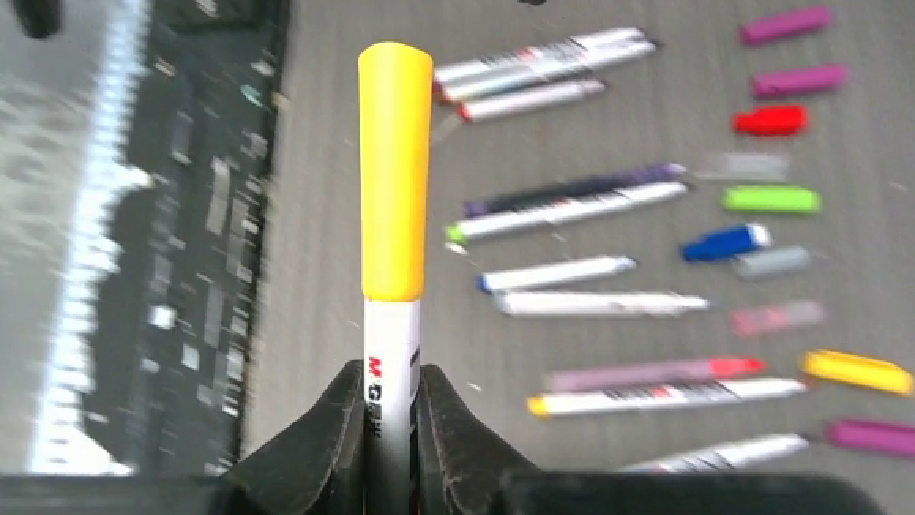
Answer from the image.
(1) How long is the yellow-capped pen at 395,70, as best you can tell?
A) 41 millimetres B) 60 millimetres
Solution: A
(2) What's the distance to the green cap at 776,199 from the camera position?
A) 316 millimetres B) 51 millimetres C) 173 millimetres D) 94 millimetres
Solution: A
(3) Estimate the camera's range to the yellow-capped pen at 395,70.
A) 97 millimetres B) 57 millimetres
Solution: A
(4) The yellow-capped pen at 395,70: how wide?
A) 49 millimetres B) 11 millimetres C) 23 millimetres
Solution: B
